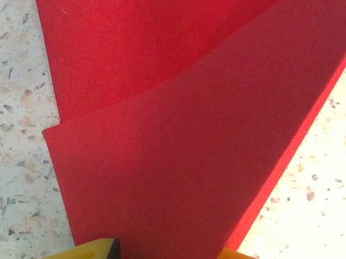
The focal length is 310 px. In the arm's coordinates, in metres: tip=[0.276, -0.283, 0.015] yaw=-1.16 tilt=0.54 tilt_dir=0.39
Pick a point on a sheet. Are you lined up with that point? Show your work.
Sheet: at (193, 109)
Going straight down, the gripper lands at: (149, 254)
Error right in the image ≈ 0.012 m
Error up in the image ≈ 0.043 m
Image right, in the arm's axes = (cos(yaw), sin(yaw)) = (cos(-1.16), sin(-1.16)) = (0.399, -0.917)
Image up, in the arm's axes = (-sin(yaw), cos(yaw)) = (0.917, 0.399)
Move = error right * image right + error up * image up = 0.012 * (0.399, -0.917) + 0.043 * (0.917, 0.399) = (0.044, 0.006) m
Goal = tip + move = (0.276, -0.283) + (0.044, 0.006) = (0.320, -0.277) m
Length of the move = sqrt(0.044^2 + 0.006^2) = 0.044 m
Lined up (within 0.02 m)? 0.044 >= 0.02, so no
